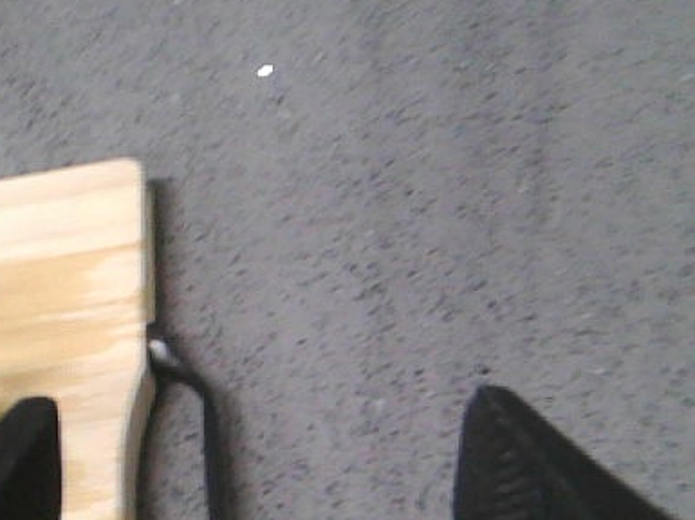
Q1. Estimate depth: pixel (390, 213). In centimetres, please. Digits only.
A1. 33.4

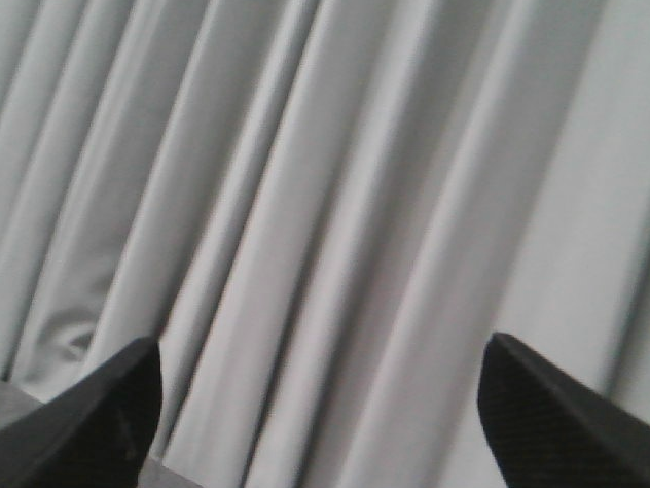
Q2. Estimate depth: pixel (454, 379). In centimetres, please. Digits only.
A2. 59.1

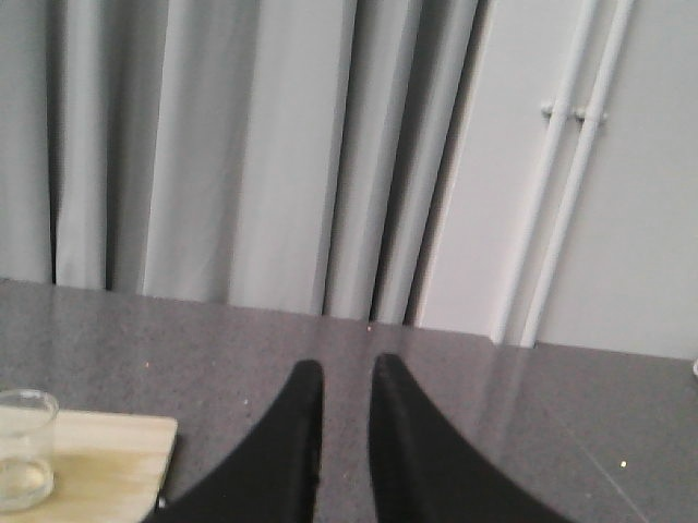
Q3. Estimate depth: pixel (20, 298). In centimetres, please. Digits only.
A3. 66.6

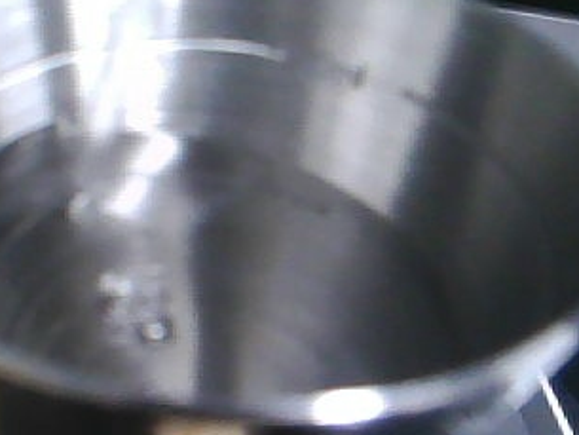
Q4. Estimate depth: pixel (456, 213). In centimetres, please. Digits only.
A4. 11.2

